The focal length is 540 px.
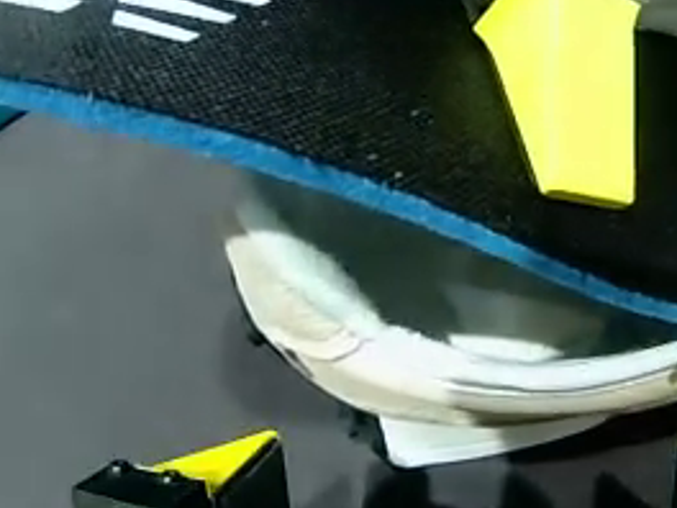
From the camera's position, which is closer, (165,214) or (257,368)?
(257,368)

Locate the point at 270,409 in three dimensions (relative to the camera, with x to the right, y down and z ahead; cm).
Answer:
(-2.8, 5.9, 20.4)

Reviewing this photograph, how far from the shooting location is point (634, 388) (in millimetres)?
92

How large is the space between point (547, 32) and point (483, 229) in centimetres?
3.3

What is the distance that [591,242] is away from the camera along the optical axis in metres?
0.075

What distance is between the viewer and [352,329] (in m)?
0.100

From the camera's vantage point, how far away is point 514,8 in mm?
78

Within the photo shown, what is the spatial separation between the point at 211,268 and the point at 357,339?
0.152m

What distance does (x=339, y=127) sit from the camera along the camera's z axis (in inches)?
2.66

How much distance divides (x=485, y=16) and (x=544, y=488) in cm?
14.6

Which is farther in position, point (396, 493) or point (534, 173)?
point (396, 493)

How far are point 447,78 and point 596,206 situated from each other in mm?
31

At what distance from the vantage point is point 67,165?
313 millimetres

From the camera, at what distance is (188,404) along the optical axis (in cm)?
21.9

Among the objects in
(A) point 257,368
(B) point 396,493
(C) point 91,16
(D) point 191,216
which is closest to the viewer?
(C) point 91,16

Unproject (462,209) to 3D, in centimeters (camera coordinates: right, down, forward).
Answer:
(1.6, -0.6, 7.0)

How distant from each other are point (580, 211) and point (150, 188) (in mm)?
242

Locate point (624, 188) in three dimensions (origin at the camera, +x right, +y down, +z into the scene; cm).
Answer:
(4.4, -1.0, 7.6)

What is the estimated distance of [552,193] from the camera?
0.074 meters

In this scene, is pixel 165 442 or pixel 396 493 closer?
pixel 396 493

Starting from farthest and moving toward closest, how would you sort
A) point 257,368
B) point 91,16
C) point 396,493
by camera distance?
point 257,368
point 396,493
point 91,16

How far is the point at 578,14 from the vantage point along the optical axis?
0.237 feet

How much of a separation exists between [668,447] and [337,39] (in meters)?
0.161
